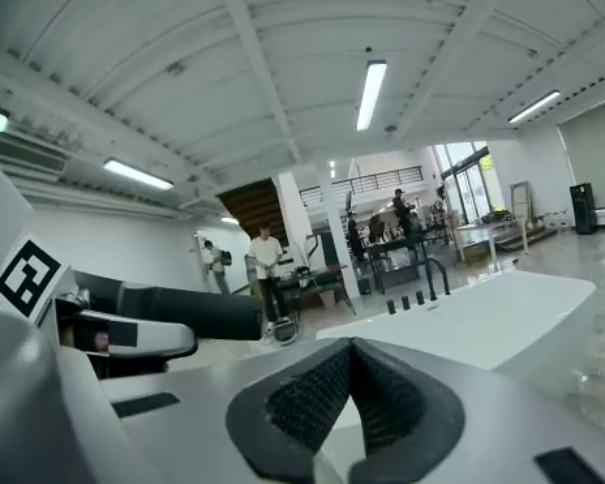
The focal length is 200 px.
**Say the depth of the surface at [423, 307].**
102cm

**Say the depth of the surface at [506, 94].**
169cm

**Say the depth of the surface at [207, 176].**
353cm

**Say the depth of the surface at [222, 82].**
170cm

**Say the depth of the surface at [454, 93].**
196cm

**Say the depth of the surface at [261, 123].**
254cm

